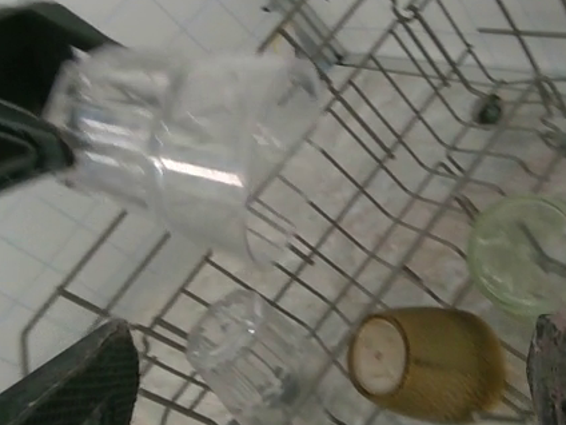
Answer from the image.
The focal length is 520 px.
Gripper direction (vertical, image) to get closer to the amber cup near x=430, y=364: down.
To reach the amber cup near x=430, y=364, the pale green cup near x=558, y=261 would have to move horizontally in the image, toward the left.
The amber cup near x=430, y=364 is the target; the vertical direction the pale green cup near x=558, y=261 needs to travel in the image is down.
